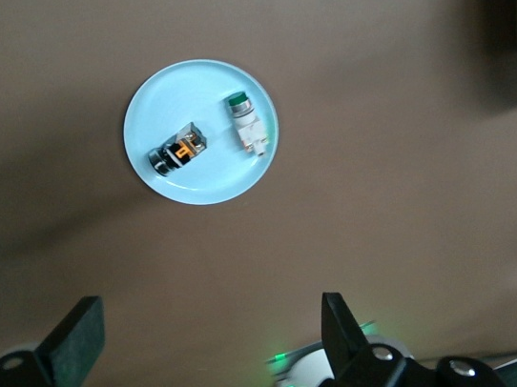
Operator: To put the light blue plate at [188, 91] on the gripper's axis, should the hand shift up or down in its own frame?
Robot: up
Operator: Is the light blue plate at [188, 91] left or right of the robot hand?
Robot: left
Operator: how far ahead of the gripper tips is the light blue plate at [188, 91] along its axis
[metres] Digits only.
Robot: 0.286
